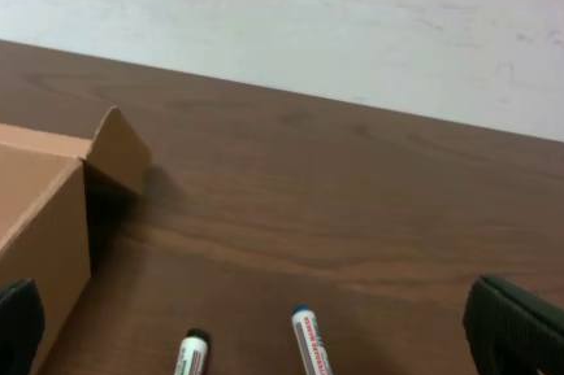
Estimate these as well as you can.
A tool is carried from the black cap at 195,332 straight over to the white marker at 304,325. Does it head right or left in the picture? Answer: right
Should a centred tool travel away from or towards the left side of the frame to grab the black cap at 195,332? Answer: towards
